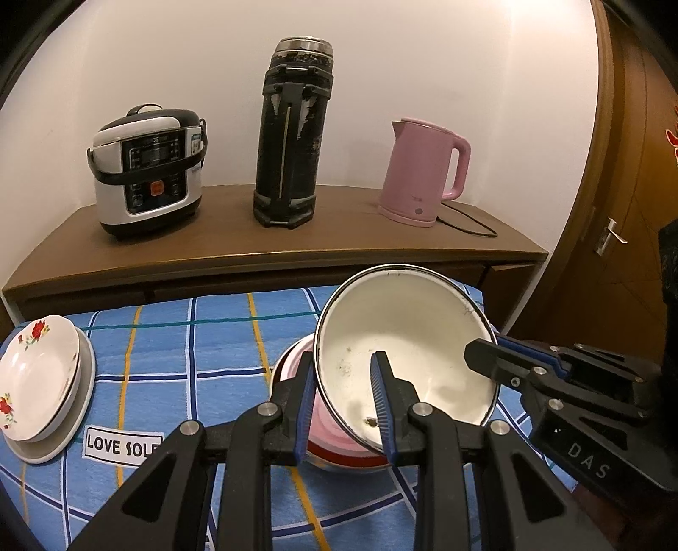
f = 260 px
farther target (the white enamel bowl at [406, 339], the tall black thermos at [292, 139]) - The tall black thermos.
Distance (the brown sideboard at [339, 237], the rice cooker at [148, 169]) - 32.7 centimetres.
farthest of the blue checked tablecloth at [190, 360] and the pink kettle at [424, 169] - The pink kettle.
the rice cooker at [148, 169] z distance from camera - 26.6 centimetres.
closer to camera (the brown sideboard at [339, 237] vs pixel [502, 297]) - The brown sideboard at [339, 237].
